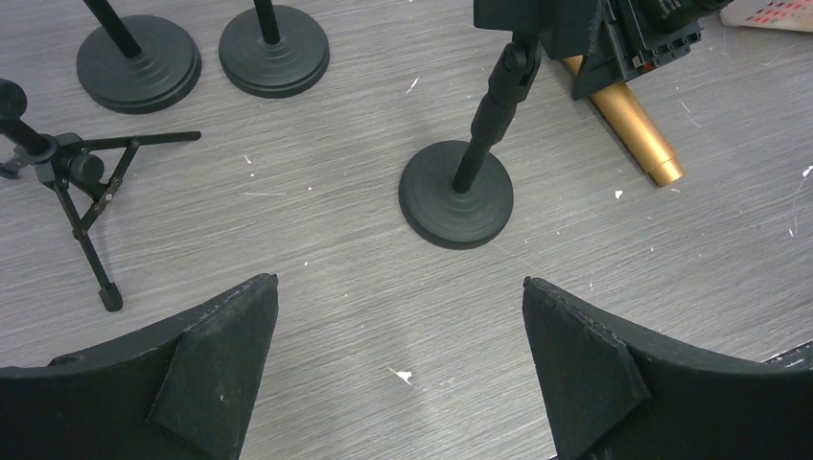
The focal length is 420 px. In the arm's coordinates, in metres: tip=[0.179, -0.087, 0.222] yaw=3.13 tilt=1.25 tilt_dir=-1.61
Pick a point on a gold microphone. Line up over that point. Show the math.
Gold microphone: pixel (614, 100)
Going straight down, the gripper lands at: (377, 347)
Gap right in the image ≈ 0.237 m
Gap up in the image ≈ 0.247 m
Image right, in the arm's axes = (cos(yaw), sin(yaw)) = (cos(3.13), sin(3.13)) = (-1.000, 0.012)
Image up, in the arm's axes = (-sin(yaw), cos(yaw)) = (-0.012, -1.000)
Move = gap right × image right + gap up × image up = 0.237 × (-1.000, 0.012) + 0.247 × (-0.012, -1.000) = (-0.240, -0.244) m
Target = tip + move = (0.179, -0.087) + (-0.240, -0.244) = (-0.061, -0.331) m
Distance to move = √((-0.240)² + (-0.244)²) = 0.342 m
Already lined up (within 0.02 m)? 0.342 ≥ 0.02, so no
